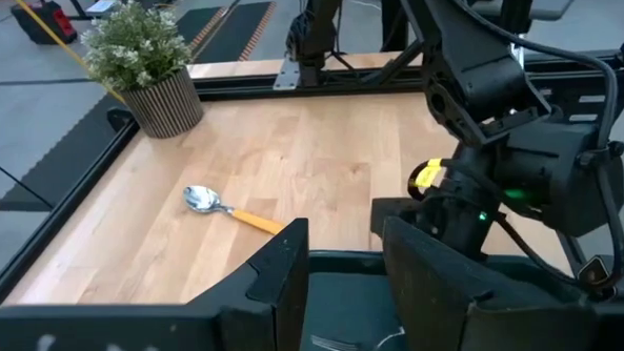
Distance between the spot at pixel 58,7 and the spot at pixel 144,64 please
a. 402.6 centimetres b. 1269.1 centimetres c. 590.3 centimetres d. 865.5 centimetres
a. 402.6 centimetres
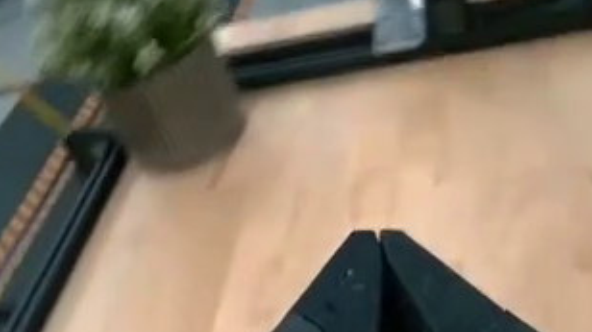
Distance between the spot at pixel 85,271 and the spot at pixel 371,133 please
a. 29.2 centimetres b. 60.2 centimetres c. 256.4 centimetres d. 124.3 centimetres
a. 29.2 centimetres
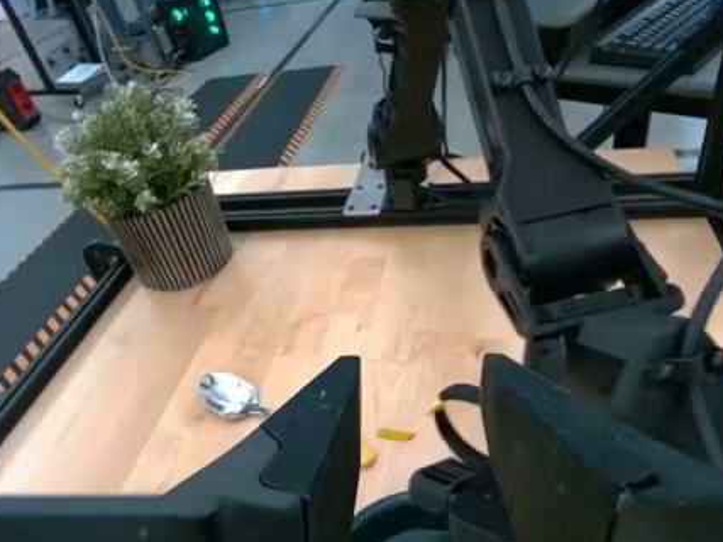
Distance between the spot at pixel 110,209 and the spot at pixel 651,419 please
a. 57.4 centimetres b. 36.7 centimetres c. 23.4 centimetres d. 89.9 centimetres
a. 57.4 centimetres
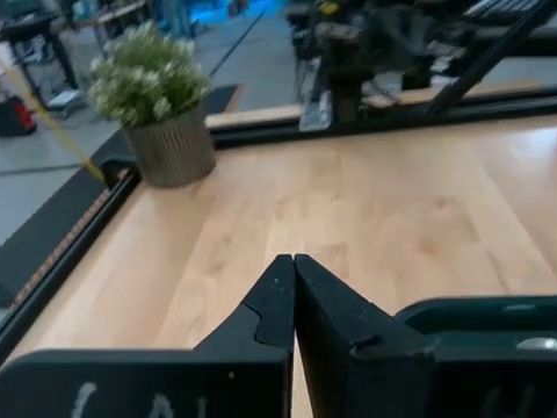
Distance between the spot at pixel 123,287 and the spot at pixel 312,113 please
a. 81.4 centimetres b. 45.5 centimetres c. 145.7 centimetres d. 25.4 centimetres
b. 45.5 centimetres
